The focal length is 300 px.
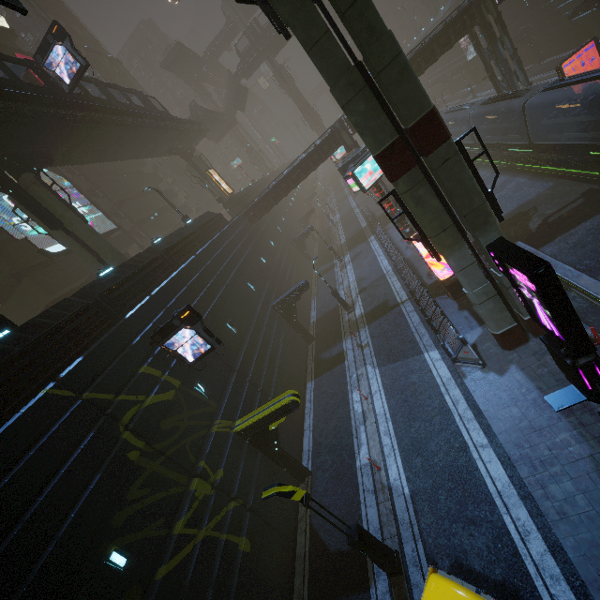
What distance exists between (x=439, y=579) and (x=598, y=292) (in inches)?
504

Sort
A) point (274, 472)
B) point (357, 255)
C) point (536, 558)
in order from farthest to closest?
point (357, 255) → point (274, 472) → point (536, 558)

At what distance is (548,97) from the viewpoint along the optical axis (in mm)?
19344

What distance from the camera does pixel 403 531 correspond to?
1089 cm

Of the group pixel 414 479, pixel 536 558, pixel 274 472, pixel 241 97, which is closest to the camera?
pixel 536 558

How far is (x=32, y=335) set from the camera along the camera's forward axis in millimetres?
10461

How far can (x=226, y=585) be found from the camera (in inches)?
397

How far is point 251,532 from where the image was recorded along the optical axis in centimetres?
1191

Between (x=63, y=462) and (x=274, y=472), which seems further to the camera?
(x=274, y=472)

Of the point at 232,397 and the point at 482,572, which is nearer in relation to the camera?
the point at 482,572

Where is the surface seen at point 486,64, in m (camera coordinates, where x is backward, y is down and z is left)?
(-27.14, -21.33, -16.84)

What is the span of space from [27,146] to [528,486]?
2985 cm

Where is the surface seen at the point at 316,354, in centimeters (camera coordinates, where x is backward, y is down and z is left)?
(-2428, 444, -133)

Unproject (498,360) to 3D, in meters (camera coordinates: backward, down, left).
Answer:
(-13.20, 2.66, -8.73)

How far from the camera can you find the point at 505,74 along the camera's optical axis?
2541cm

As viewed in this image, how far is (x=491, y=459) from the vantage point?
418 inches

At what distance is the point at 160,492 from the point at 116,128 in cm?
2694

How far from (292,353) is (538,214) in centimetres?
1966

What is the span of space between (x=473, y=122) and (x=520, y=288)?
25.3 metres

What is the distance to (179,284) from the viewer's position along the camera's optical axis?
56.2ft

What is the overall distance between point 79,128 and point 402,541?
2975 centimetres

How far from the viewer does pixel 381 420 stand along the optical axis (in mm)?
15156
